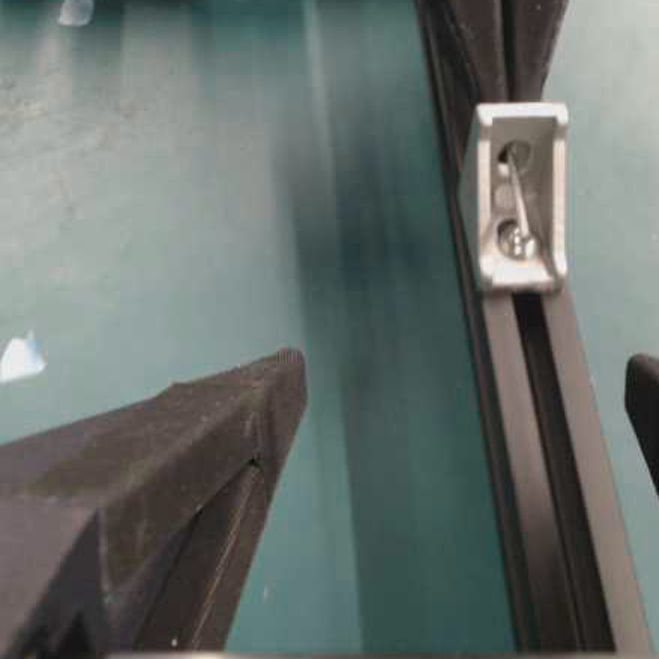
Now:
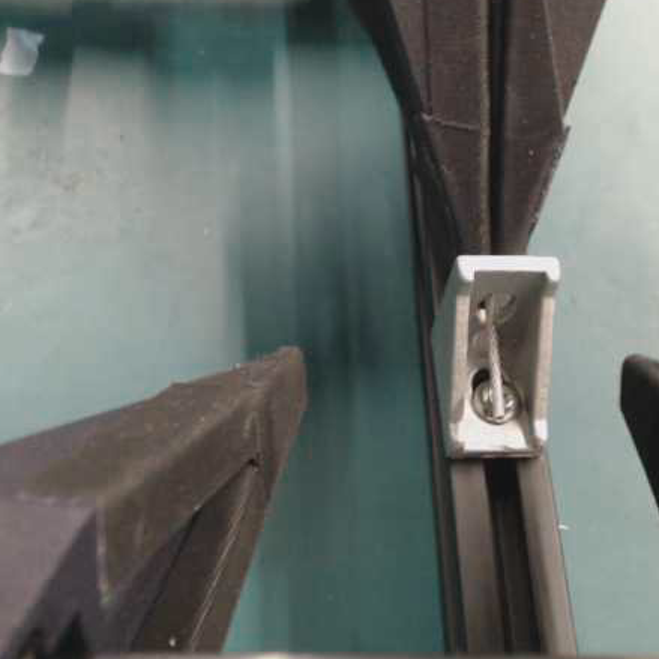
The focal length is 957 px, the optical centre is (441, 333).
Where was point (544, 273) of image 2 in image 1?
[554, 118]
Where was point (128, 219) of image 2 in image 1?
[182, 138]
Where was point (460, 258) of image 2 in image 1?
[479, 107]
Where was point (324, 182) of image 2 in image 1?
[355, 101]
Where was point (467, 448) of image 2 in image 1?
[496, 281]
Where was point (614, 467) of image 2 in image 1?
[634, 329]
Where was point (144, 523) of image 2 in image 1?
on the gripper
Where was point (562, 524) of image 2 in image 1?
[588, 377]
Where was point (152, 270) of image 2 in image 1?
[206, 179]
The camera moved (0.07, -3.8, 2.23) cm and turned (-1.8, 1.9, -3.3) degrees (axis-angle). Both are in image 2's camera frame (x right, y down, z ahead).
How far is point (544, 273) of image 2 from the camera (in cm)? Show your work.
Same point in image 1: (554, 118)
Lens distortion: small
With the camera's turn undone = (554, 118) rotated by (1.8, -1.9, 3.3) degrees = (536, 93)
Disparity in y = 93 - 273 = -180 px
Pixels from centre = 93 - 333 = -240 px
Depth = (focal length × move down - pixels from centre × move ahead) / disparity = (957 × (-3.8) - (-240) × 2.23) / (-180) = (-3636.6 - (-535.2)) / (-180) = -3101.4 / (-180) = 17.2 cm
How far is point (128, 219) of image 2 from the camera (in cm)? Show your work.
Same point in image 1: (182, 138)
Lens distortion: small
With the camera's turn undone = (182, 138) rotated by (1.8, -1.9, 3.3) degrees = (158, 89)
Disparity in y = 89 - 219 = -130 px
Pixels from centre = 89 - 333 = -244 px
Depth = (focal length × move down - pixels from centre × move ahead) / disparity = (957 × (-3.8) - (-244) × 2.23) / (-130) = (-3636.6 - (-544.12)) / (-130) = -3092.48 / (-130) = 23.8 cm
